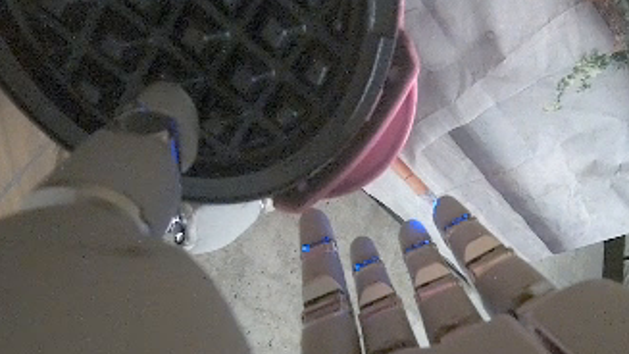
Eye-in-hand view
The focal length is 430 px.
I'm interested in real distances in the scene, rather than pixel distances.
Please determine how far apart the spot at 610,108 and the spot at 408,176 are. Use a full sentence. A straight line from the spot at 610,108 to the spot at 408,176 would be 0.395 m long.
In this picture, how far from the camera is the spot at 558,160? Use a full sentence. The spot at 558,160 is at a depth of 0.725 m.
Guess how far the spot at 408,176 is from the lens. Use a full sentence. Along the camera's viewing axis, the spot at 408,176 is 0.914 m out.
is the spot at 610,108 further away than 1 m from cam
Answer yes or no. No
